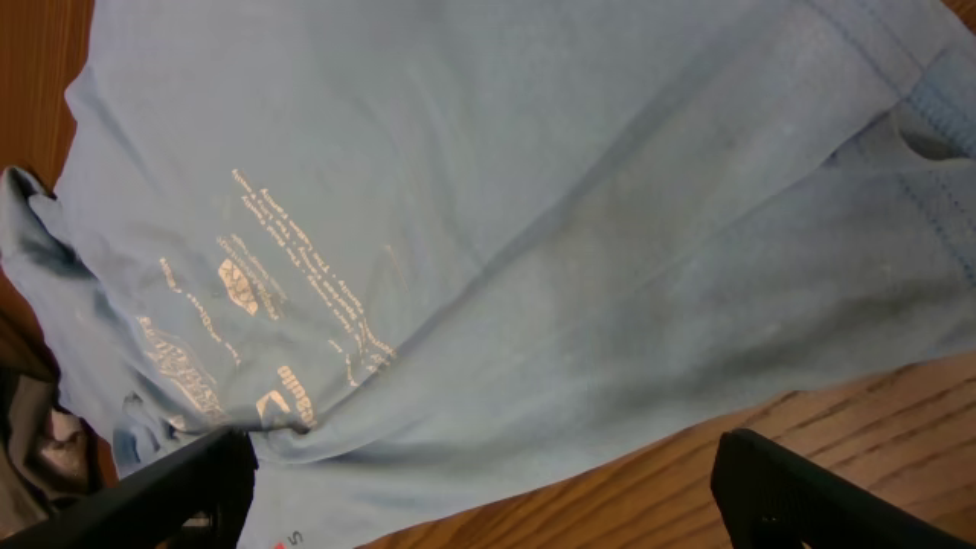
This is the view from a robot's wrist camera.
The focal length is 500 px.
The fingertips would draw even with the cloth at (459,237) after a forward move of 5.4 inches.
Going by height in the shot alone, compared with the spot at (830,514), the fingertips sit higher.
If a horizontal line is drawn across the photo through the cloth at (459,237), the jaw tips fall below it.
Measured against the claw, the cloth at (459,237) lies left.
